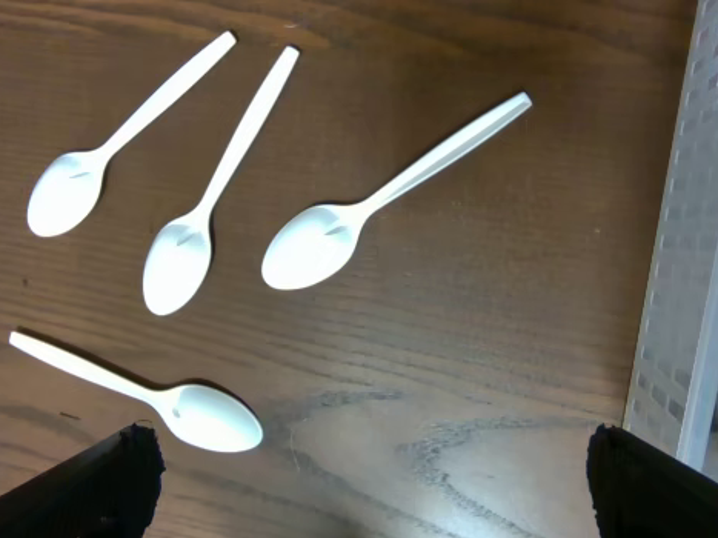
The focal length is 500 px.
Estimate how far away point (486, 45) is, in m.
0.25
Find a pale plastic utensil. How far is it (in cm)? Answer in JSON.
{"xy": [208, 420], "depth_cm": 29.2}
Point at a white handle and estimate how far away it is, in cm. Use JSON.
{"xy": [208, 56], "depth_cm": 27.5}
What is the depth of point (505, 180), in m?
0.26
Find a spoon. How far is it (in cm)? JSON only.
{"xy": [65, 194], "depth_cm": 29.3}
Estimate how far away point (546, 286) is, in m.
0.26
